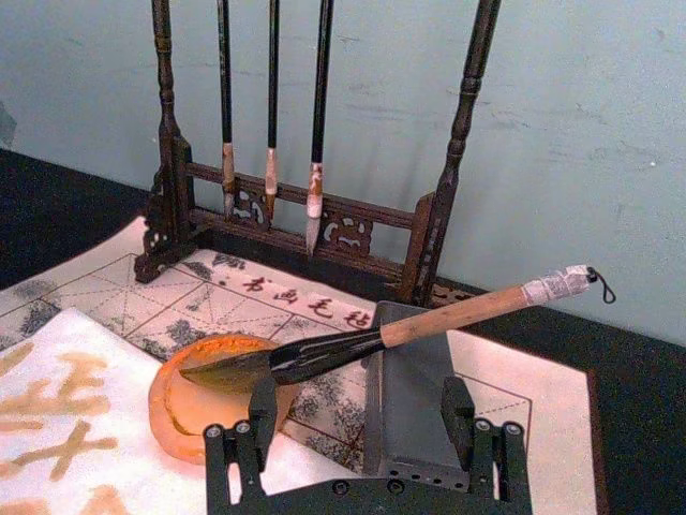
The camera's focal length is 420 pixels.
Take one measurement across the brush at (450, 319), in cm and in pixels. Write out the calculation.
Physical size: about 24.2 cm
Edge pixels: (202, 386), (594, 281)
Apparent size = sqrt((594 - 202)^2 + (386 - 281)^2) = 406 px
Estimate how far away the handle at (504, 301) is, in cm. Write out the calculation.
Physical size: about 11.5 cm
Edge pixels: (383, 340), (589, 275)
Apparent size = sqrt((589 - 383)^2 + (340 - 275)^2) = 216 px
Depth = focal length * physical size / apparent size = 420 * 11.5 / 216 = 22.4 cm
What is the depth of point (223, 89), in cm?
32.6
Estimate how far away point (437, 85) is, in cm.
38.4
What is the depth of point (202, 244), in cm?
46.9
